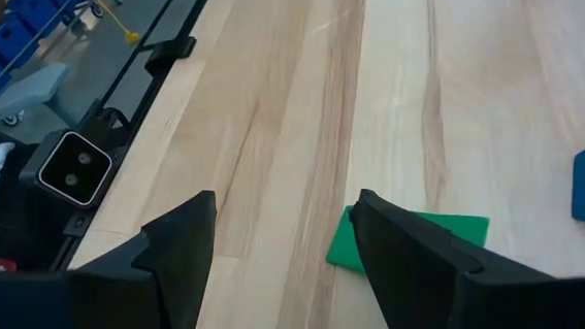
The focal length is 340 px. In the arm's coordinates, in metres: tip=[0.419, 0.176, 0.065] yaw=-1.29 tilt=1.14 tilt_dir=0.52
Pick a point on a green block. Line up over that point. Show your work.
Green block: at (468, 226)
Spot straight below the gripper: (342, 267)
Error right in the picture ≈ 0.054 m
Error up in the picture ≈ 0.003 m
Picture right, in the arm's axes = (cos(yaw), sin(yaw)) = (cos(-1.29), sin(-1.29)) = (0.277, -0.961)
Picture up, in the arm's axes = (-sin(yaw), cos(yaw)) = (0.961, 0.277)
Move = error right × picture right + error up × picture up = 0.054 × (0.277, -0.961) + 0.003 × (0.961, 0.277) = (0.018, -0.051) m
Goal = tip + move = (0.419, 0.176) + (0.018, -0.051) = (0.437, 0.125) m
Distance to move = √(0.018² + (-0.051)²) = 0.054 m
Lined up already (within 0.02 m)? 0.054 ≥ 0.02, so no
